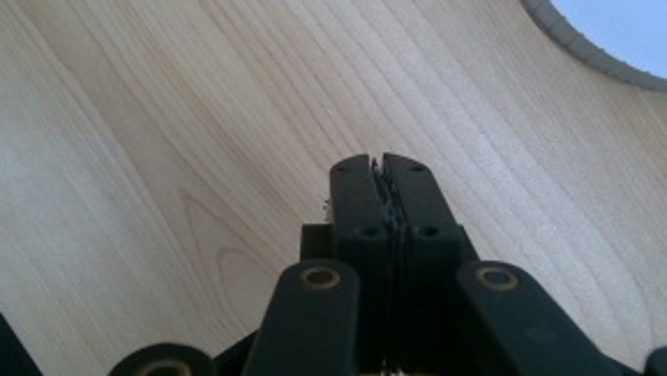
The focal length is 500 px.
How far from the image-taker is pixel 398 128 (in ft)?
0.716

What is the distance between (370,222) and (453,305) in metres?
0.020

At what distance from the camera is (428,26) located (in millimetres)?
217

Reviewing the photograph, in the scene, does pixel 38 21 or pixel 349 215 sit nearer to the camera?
pixel 349 215

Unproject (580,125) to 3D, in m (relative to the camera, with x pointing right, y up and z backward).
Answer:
(0.106, 0.027, -0.214)

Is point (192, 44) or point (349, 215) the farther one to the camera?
point (192, 44)

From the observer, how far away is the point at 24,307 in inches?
8.95

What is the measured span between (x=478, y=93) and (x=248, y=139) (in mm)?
103

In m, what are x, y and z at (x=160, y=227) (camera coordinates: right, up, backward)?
(-0.077, -0.017, -0.224)

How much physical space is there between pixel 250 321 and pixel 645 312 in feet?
0.554

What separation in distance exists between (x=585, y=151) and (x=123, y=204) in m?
0.203

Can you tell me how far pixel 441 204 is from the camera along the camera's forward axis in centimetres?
9.2

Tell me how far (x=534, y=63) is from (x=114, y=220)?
19.8cm

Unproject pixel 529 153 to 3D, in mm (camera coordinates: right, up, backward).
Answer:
(84, 15, -215)

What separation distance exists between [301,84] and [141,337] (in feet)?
0.436

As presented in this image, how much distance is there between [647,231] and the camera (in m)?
0.213

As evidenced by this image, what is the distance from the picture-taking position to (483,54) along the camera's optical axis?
0.707ft

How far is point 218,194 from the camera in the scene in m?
0.222

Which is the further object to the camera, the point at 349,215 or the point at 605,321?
the point at 605,321

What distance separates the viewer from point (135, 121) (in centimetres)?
22.4

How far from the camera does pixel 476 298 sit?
0.223 feet
